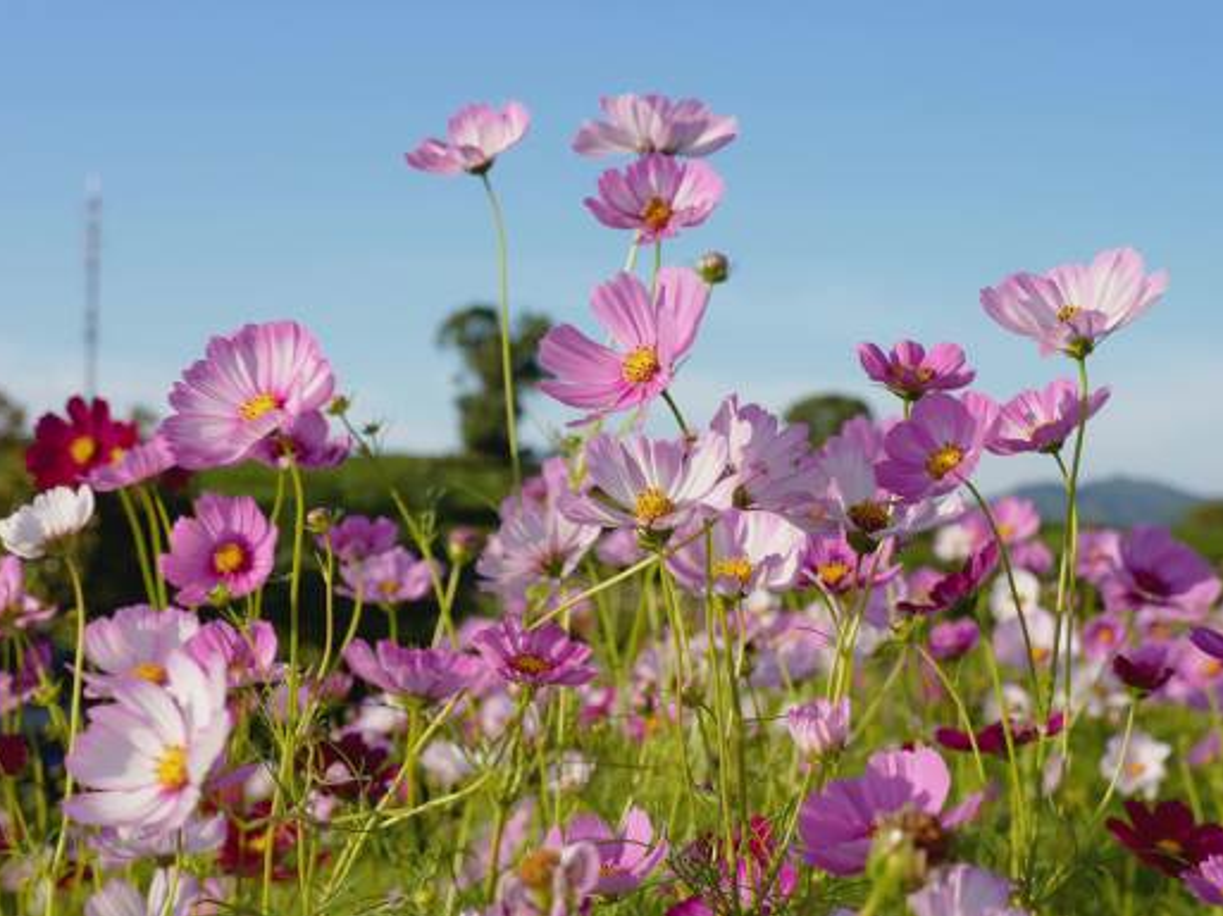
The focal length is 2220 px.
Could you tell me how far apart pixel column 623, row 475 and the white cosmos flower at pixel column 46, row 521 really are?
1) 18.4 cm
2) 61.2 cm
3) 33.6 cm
3) 33.6 cm
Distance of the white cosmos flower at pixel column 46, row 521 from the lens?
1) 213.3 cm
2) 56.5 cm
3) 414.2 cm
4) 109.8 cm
4) 109.8 cm
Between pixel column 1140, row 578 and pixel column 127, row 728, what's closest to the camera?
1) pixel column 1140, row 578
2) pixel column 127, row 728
2) pixel column 127, row 728
